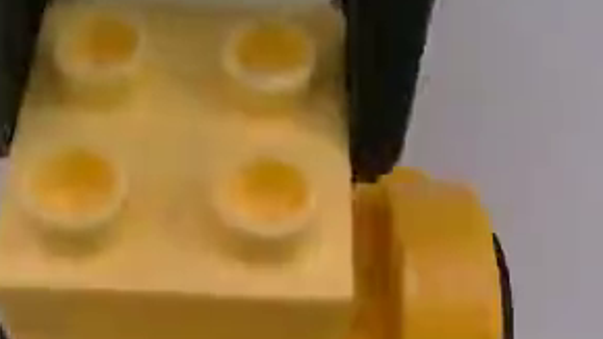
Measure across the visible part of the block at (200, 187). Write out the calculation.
True span ≈ 3.2 cm
Edges: (6, 181), (351, 193)
Span in the image = √((351 - 6)² + (193 - 181)²) = 345 px
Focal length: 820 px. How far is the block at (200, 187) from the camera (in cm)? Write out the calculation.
Distance from the camera = focal length · true span / span in the image = 820 · 3.2 / 345 = 7.6 cm
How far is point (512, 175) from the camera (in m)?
0.142
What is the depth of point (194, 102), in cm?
8.1
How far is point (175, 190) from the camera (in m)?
0.076
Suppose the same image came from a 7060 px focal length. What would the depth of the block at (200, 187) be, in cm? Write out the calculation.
Distance from the camera = focal length · true span / span in the image = 7060 · 3.2 / 345 = 65.5 cm
